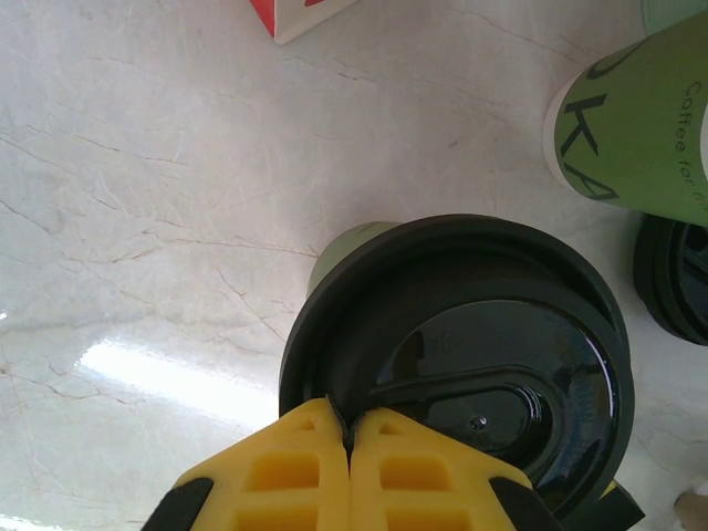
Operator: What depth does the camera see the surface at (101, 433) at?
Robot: Roughly 20.5 cm.
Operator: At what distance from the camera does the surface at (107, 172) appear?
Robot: Roughly 18.0 cm.
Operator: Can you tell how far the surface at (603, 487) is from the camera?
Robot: Roughly 10.0 cm.
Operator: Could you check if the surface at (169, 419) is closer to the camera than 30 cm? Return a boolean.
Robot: True
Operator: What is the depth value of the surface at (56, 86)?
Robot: Roughly 17.0 cm.
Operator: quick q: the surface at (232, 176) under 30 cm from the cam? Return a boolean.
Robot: True
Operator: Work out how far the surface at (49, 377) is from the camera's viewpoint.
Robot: Roughly 19.5 cm.
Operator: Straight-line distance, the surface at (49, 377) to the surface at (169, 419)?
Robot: Roughly 5.6 cm.
